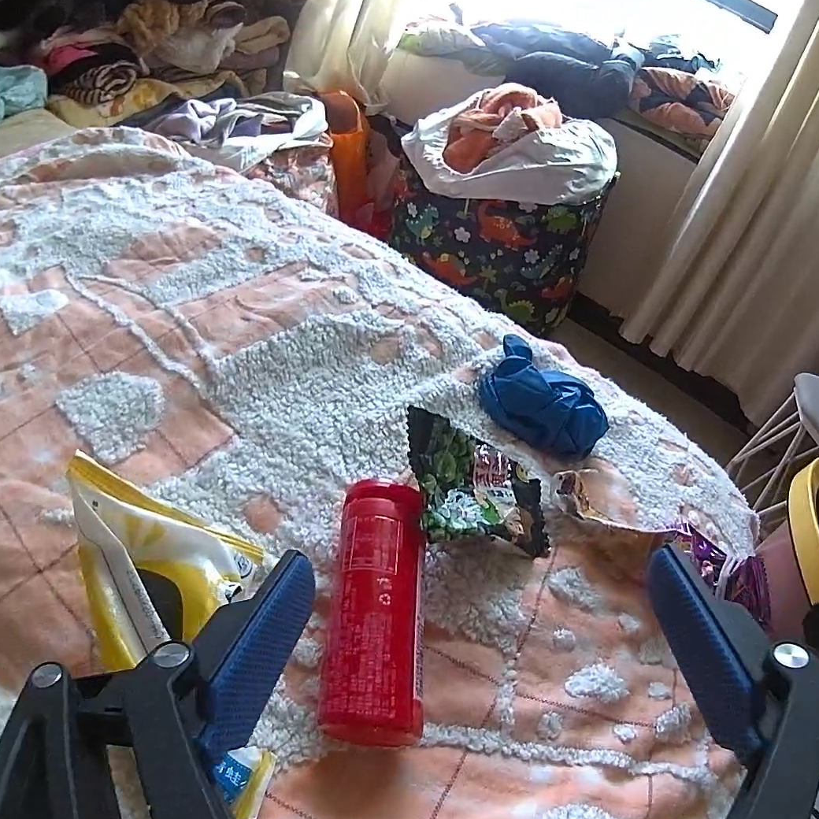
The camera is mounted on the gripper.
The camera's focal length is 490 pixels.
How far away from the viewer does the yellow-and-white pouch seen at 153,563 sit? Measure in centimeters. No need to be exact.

about 12 centimeters

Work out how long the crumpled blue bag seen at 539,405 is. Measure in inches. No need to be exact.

about 3 inches

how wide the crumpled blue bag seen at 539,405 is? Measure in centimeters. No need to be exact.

about 4 centimeters

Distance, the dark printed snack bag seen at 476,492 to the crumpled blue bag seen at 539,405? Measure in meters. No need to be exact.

about 0.08 meters

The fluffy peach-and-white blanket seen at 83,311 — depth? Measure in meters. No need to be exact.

about 0.20 meters

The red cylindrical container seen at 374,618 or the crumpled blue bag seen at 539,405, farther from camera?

the crumpled blue bag

